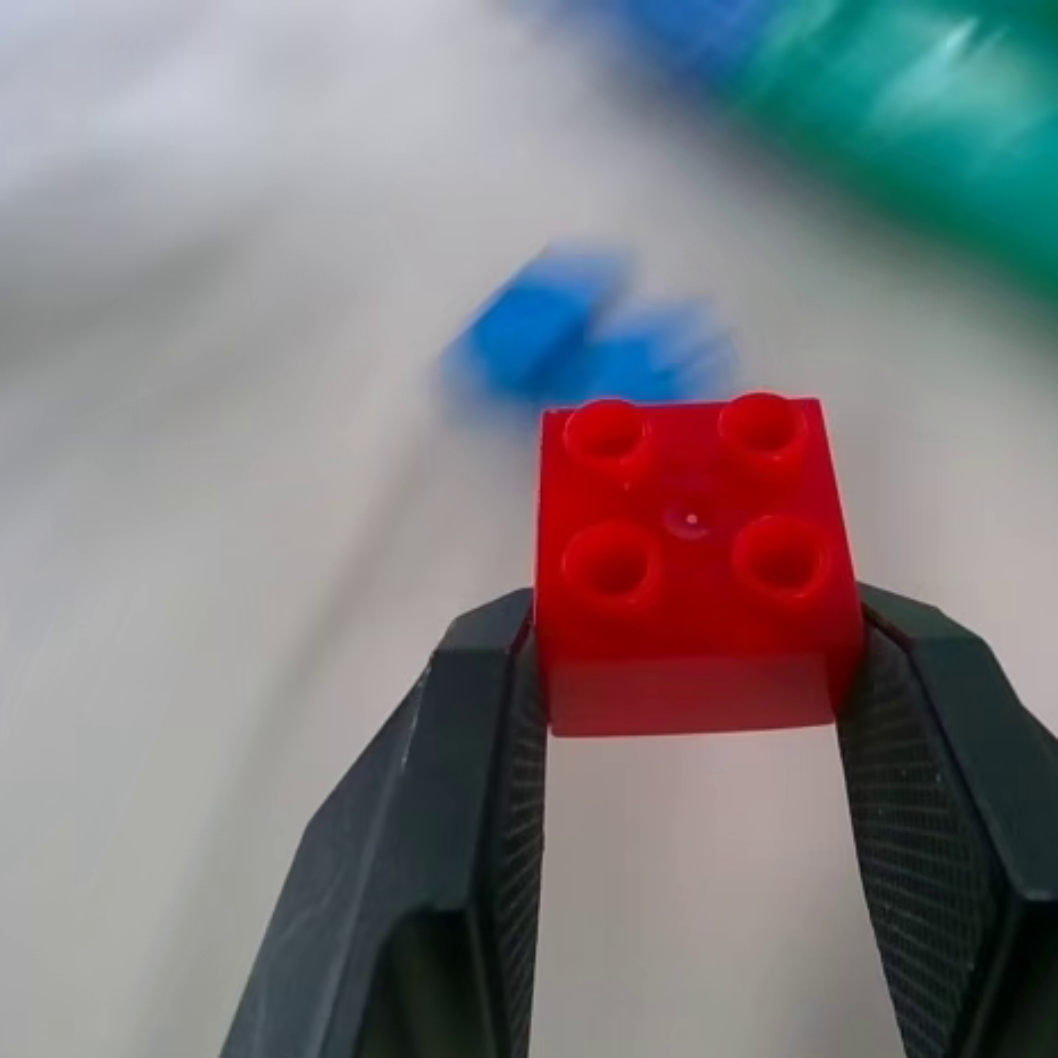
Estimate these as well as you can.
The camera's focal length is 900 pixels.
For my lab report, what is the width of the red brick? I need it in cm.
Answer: 3.0cm
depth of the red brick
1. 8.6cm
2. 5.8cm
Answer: 1. 8.6cm
